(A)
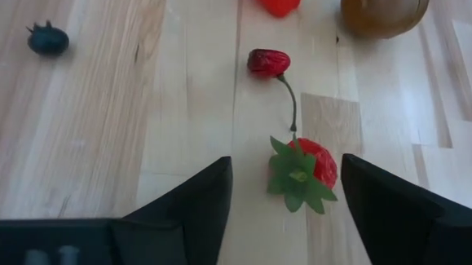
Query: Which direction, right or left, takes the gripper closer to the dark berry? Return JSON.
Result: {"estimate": "left"}
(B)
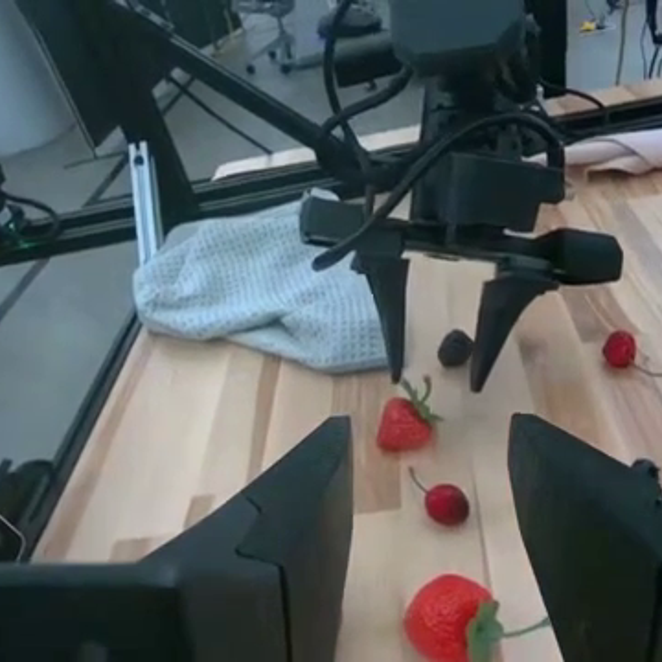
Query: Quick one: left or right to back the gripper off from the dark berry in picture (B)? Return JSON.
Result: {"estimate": "left"}
